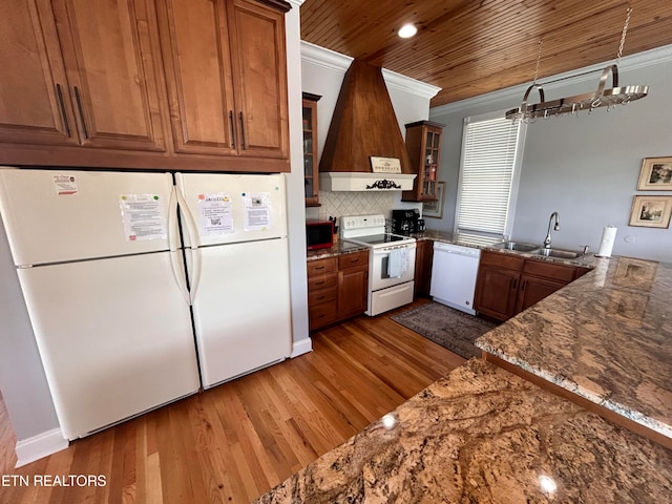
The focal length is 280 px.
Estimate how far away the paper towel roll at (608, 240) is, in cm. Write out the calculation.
Edges: (612, 225), (602, 257)
Physical size ≈ 31.0 cm
Size in pixels = sqrt((612 - 602)^2 + (257 - 225)^2) = 34 px
Depth = focal length * physical size / size in pixels = 280 * 31.0 / 34 = 255.3 cm
